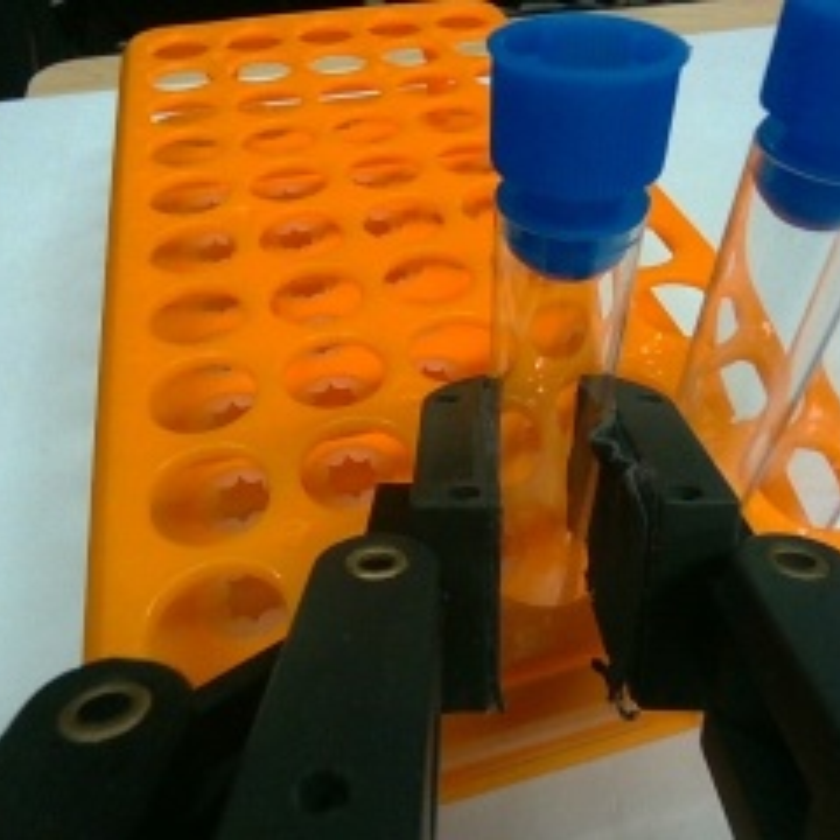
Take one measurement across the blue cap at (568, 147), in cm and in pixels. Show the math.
Actual size: about 1.4 cm
Opposite edges: (491, 147), (663, 147)
Size in pixels = 663 - 491 = 172 px
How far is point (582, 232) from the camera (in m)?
0.07
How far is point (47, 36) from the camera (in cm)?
122.2
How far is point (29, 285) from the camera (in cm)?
22.9
